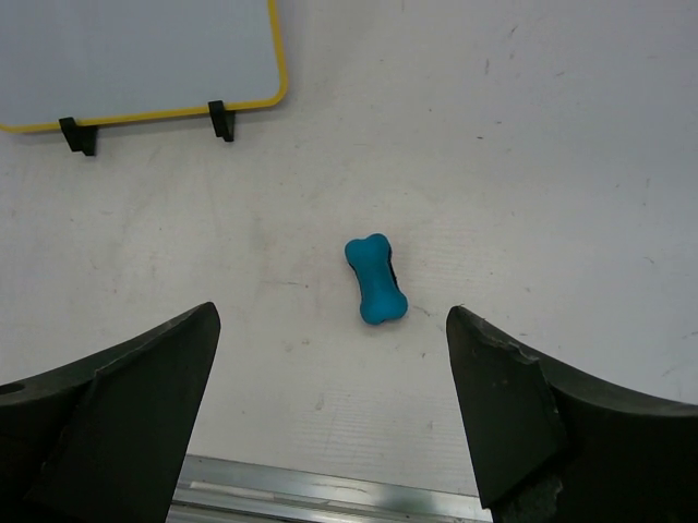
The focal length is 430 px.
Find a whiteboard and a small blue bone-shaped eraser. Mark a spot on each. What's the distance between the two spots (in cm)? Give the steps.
Whiteboard: pixel (98, 62), depth ≈ 37.9 cm
Small blue bone-shaped eraser: pixel (384, 302), depth ≈ 34.5 cm
Offset across the image ≈ 33.0 cm
Depth offset = 37.9 - 34.5 = 3.4 cm
Straight-line distance = √(offset across the image² + depth offset²) = √(33.0² + 3.4²) = 33.2 cm
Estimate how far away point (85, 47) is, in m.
0.373
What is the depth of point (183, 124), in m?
0.419
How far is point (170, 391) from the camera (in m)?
0.112
